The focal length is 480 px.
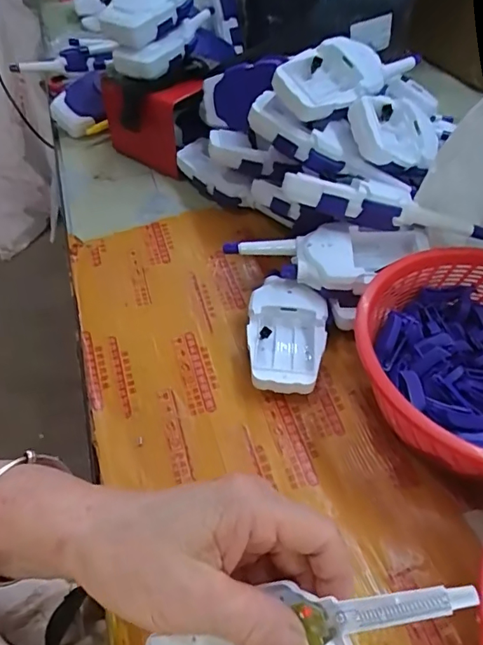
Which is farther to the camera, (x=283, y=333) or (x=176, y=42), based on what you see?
(x=176, y=42)

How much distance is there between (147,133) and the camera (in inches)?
21.83

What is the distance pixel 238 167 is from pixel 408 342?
0.836 feet

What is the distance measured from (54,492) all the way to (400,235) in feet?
1.066

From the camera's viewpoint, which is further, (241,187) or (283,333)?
(241,187)

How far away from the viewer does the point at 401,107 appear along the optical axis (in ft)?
1.377

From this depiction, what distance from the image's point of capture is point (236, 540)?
0.686 ft

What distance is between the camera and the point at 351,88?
411 mm

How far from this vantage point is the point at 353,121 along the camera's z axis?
0.394m

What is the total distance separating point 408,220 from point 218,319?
0.182m

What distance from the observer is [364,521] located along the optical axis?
31.4 centimetres

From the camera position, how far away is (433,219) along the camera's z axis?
0.403 meters

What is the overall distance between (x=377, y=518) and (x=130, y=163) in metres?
0.479

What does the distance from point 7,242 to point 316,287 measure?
4.579ft

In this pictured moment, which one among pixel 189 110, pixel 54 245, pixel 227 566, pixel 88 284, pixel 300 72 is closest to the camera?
pixel 227 566

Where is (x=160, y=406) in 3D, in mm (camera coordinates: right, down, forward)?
(-62, 65, 369)

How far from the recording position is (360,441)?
0.354 m

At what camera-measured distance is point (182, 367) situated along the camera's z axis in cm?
39.6

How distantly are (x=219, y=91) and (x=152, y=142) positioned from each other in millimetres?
106

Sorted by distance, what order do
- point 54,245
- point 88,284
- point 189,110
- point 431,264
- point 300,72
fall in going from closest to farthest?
point 431,264 < point 300,72 < point 88,284 < point 189,110 < point 54,245

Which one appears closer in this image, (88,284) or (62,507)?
(62,507)

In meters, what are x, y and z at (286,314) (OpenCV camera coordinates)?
(0.037, -0.007, 0.395)

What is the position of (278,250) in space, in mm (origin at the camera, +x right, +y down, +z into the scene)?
(31, -61, 411)
